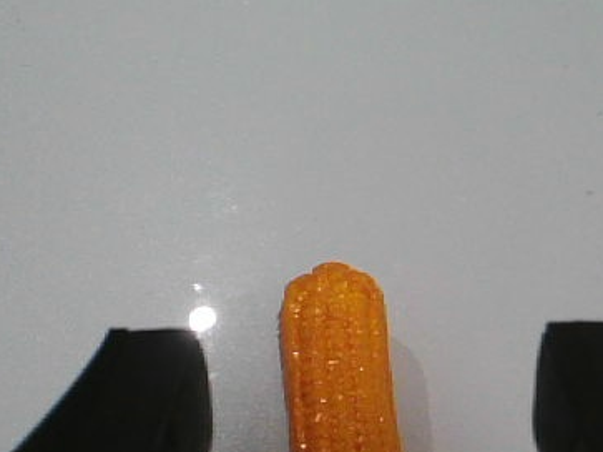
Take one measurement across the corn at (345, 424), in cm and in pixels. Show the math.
Real size ~ 3.9 cm
Edges: (292, 431), (396, 419)
Size in pixels = sqrt((396 - 292)**2 + (431 - 419)**2) = 105 px
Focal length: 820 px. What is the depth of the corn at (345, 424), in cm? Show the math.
Distance = focal length * real size / size in pixels = 820 * 3.9 / 105 = 30.5 cm
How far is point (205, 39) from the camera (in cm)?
50.6
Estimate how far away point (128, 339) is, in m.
0.109
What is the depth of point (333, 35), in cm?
49.6
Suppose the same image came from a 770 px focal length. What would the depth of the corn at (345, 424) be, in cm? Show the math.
Distance = focal length * real size / size in pixels = 770 * 3.9 / 105 = 28.6 cm
